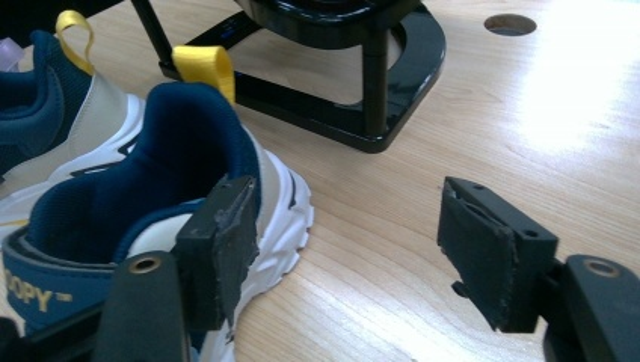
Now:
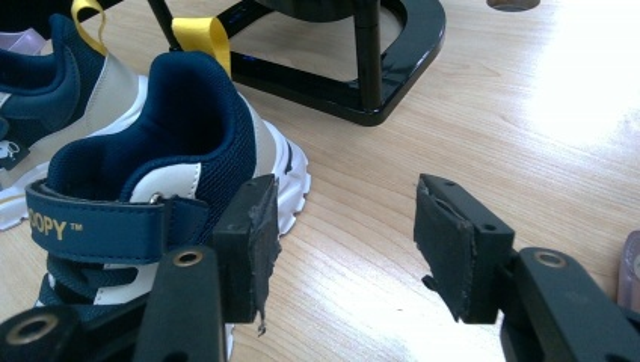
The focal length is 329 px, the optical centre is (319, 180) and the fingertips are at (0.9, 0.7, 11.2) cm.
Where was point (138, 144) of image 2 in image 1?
[131, 181]
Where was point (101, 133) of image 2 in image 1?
[88, 161]
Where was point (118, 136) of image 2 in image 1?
[109, 173]
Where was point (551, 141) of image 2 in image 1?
[558, 173]
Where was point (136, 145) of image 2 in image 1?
[129, 183]
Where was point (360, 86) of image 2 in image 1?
[363, 112]
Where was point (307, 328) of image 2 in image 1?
out of view
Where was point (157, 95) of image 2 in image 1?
[154, 128]
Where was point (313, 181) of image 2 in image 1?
[316, 213]
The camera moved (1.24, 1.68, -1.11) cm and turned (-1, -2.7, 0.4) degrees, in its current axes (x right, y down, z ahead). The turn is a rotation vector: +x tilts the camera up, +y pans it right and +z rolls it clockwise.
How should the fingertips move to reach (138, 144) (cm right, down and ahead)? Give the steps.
In image 1: (131, 181)
Lens distortion: small
Without the rotation = (131, 181) rotated by (1, 2.7, -0.4) degrees = (151, 177)
Parallax in y = 177 - 144 = 33 px
Pixels from centre = 177 - 180 = -3 px
Depth = (focal length * move down - pixels from centre * move ahead) / parallax = (329 * 1.68 - (-3) * (-1.11)) / 33 = (552.72 - 3.33) / 33 = 549.39 / 33 = 16.6 cm
Right of the camera = (x - centre x) * depth / focal length = (138 - 319) * 16.6 / 329 = -9.1 cm
Down from the camera = (y - centre y) * depth / focal length = (144 - 180) * 16.6 / 329 = -1.8 cm
Offset = (right, down, depth) - fingertips = (-9.1, -1.8, 16.6) - (0.9, 0.7, 11.2) = (-10.0, -2.5, 5.4) cm
Between the fingers? no
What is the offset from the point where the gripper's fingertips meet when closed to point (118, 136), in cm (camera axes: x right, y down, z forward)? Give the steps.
In image 1: (109, 173)
Lens distortion: small
Without the rotation = (109, 173) rotated by (1, 2.7, -0.4) degrees = (130, 169)
Parallax in y = 169 - 136 = 33 px
Pixels from centre = 169 - 180 = -11 px
Depth = (focal length * move down - pixels from centre * move ahead) / parallax = (329 * 1.68 - (-11) * (-1.11)) / 33 = (552.72 - 12.21) / 33 = 540.51 / 33 = 16.4 cm
Right of the camera = (x - centre x) * depth / focal length = (118 - 319) * 16.4 / 329 = -10.0 cm
Down from the camera = (y - centre y) * depth / focal length = (136 - 180) * 16.4 / 329 = -2.2 cm
Offset = (right, down, depth) - fingertips = (-10.0, -2.2, 16.4) - (0.9, 0.7, 11.2) = (-10.9, -2.9, 5.2) cm
Between the fingers? no
